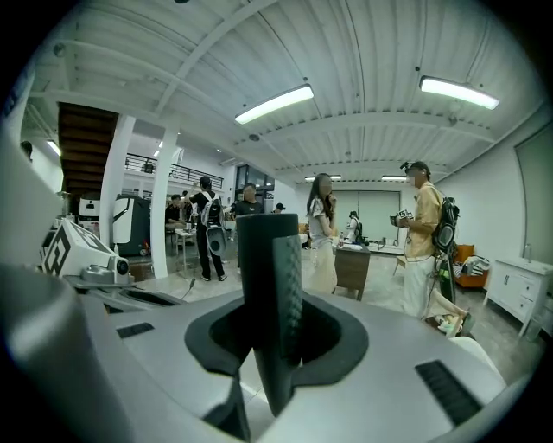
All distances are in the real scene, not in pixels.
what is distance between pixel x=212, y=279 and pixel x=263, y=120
Approx. 3.02 m
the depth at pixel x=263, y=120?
Approx. 2.08 m
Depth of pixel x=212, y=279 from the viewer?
Approx. 2.01 m
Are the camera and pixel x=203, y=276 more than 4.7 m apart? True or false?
False
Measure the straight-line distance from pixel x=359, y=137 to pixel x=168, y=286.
Approx. 4.40 m
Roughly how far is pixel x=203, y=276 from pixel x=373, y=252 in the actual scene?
Approx. 5.84 m
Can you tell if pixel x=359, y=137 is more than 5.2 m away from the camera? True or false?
False
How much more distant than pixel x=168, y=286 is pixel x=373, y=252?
Approx. 3.11 m
